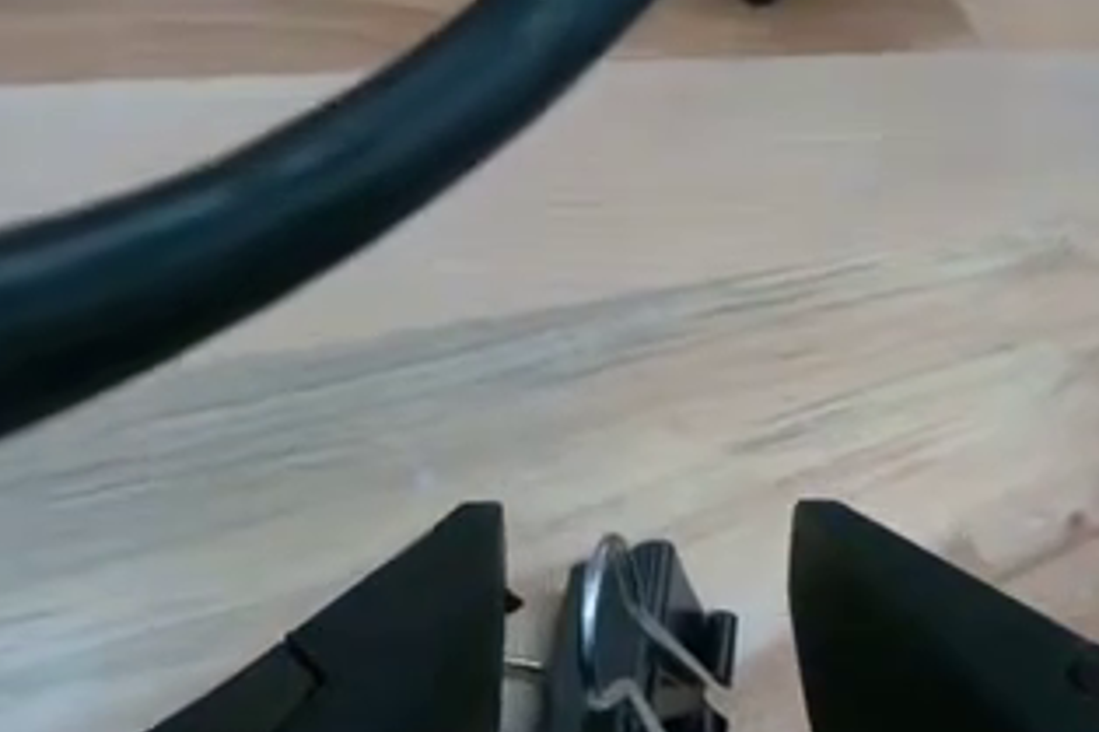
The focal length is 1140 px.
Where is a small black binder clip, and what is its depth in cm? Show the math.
Location: (617, 719)
Endpoints: (536, 716), (724, 731)
Size in pixels = √((724 - 536)² + (731 - 716)²) = 189 px
Real size ≈ 1.9 cm
Distance from the camera = focal length · real size / size in pixels = 1140 · 1.9 / 189 = 11.5 cm
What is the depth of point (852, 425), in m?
0.16
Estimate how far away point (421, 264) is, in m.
0.15
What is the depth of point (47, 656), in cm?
10.6
